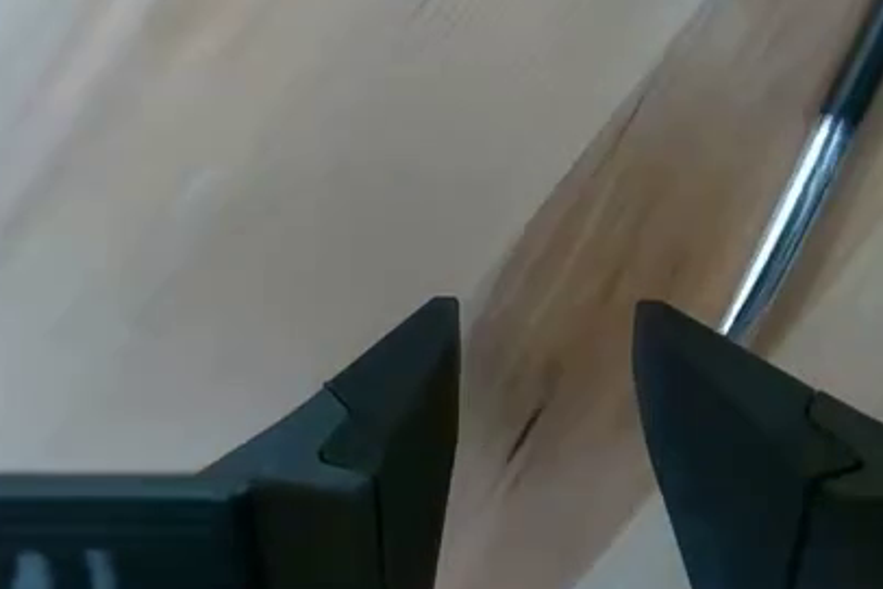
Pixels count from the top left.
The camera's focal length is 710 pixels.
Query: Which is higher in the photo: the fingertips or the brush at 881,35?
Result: the brush at 881,35
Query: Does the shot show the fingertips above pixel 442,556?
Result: yes
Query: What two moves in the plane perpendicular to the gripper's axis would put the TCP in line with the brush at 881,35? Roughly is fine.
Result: 5 cm to the right; 4 cm up
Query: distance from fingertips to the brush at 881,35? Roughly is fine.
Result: 7 cm
